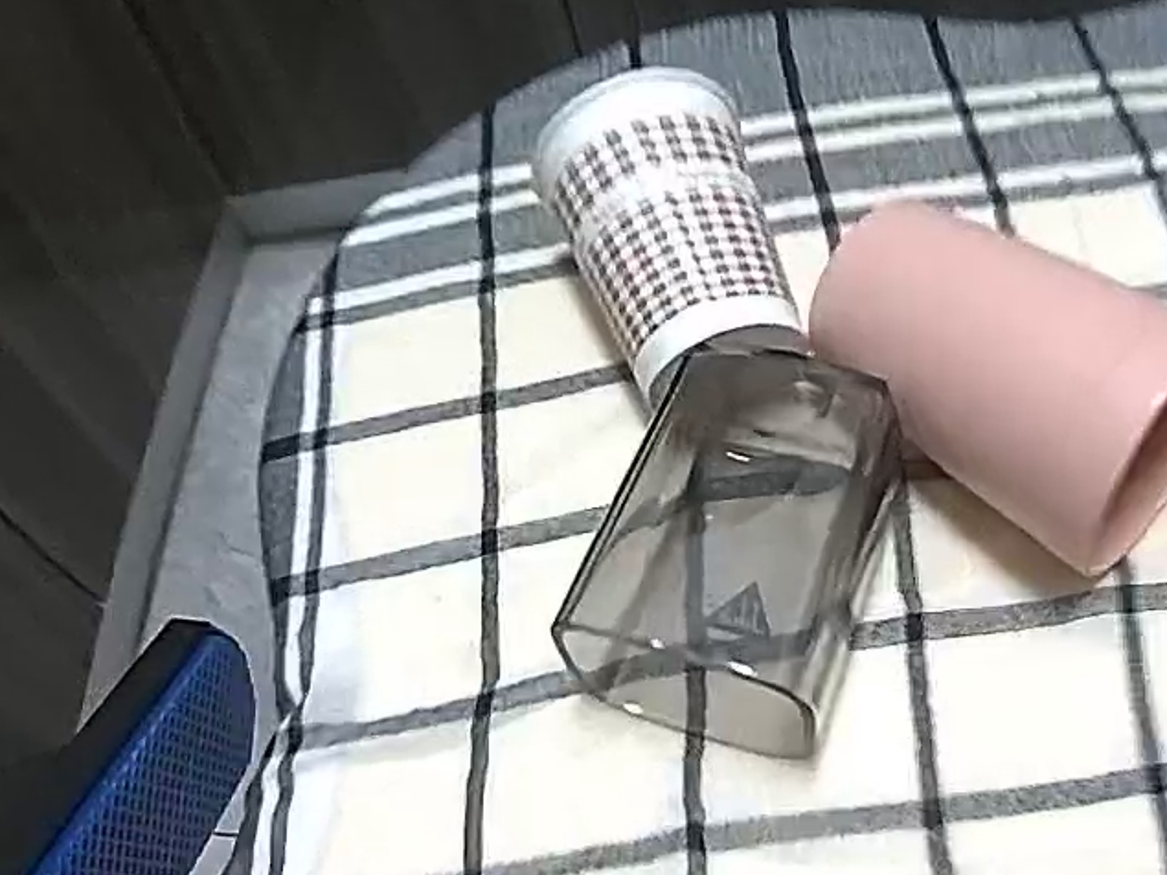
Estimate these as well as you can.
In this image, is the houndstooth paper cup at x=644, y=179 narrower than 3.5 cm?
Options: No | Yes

No

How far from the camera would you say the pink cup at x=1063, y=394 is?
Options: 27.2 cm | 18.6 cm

27.2 cm

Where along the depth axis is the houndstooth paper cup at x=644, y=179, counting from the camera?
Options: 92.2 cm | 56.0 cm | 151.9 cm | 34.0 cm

34.0 cm

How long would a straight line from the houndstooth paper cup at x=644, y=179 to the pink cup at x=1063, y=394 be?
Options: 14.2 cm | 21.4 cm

14.2 cm

